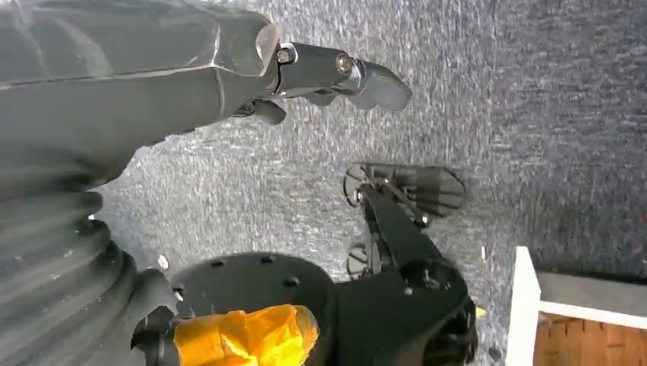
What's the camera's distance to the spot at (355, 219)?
84.2 cm
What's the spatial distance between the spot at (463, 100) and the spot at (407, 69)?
13.2 cm
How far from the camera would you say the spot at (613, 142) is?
56.9 cm
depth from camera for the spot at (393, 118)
73.2 cm
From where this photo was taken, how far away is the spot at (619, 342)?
60.9 cm
